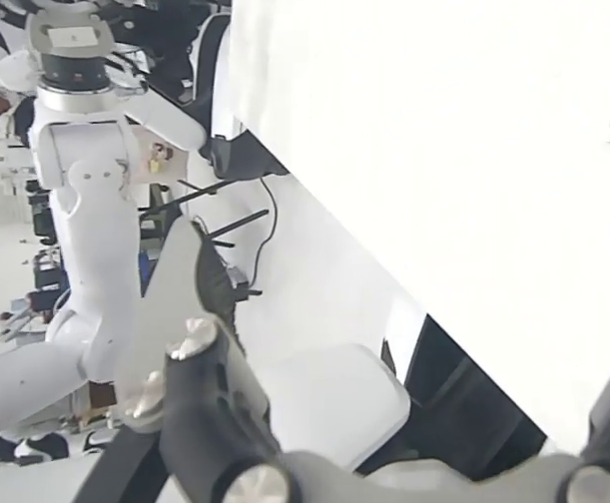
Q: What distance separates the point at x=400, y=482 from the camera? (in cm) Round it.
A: The depth is 56 centimeters.
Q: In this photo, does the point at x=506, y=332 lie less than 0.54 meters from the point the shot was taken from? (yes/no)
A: Yes.
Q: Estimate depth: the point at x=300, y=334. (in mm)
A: 2556 millimeters, roughly.
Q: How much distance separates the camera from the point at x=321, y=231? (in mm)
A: Depth: 2091 millimeters.
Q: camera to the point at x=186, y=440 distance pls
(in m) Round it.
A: About 0.08 meters.
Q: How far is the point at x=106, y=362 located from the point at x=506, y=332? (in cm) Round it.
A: About 66 centimeters.
